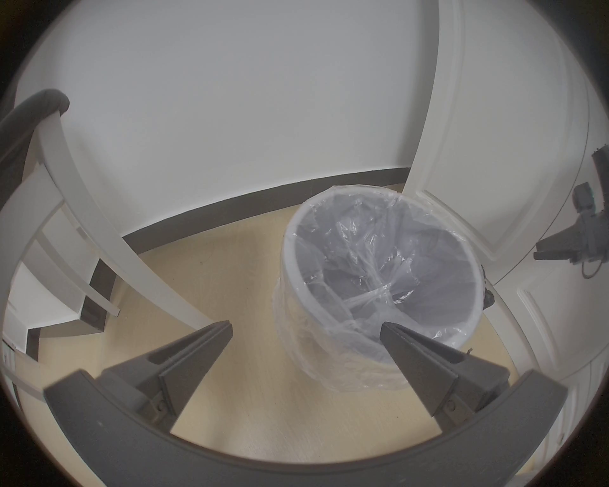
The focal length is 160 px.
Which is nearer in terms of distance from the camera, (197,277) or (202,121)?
(202,121)

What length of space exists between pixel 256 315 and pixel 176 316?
17.3 cm

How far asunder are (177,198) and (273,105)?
1.266 ft

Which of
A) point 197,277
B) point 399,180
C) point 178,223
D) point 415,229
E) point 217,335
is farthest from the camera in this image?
point 399,180

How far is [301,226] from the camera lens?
0.182 metres

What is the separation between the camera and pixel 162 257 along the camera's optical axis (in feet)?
1.448

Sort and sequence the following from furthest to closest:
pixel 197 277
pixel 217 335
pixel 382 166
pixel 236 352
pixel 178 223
pixel 382 166 → pixel 178 223 → pixel 197 277 → pixel 236 352 → pixel 217 335

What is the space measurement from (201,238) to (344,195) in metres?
0.497

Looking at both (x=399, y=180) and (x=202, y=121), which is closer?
(x=202, y=121)

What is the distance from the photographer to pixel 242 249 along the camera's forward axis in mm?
472

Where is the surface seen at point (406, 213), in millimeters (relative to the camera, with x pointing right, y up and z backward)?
(152, 46, -219)

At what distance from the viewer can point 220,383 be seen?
9.36 inches

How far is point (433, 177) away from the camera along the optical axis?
370 millimetres

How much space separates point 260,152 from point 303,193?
0.217m

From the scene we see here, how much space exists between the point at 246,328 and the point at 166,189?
44.6 cm

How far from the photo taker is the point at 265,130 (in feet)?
1.297

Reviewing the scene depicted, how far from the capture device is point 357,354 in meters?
0.106

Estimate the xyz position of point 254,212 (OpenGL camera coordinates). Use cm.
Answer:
(-18.0, 11.0, -56.6)

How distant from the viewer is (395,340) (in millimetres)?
74

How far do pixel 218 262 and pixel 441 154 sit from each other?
0.688 metres

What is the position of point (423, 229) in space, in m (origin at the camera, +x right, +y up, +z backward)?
(0.173, 0.020, -0.205)

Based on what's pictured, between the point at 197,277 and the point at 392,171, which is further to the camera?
the point at 392,171

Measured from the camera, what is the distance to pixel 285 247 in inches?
6.21
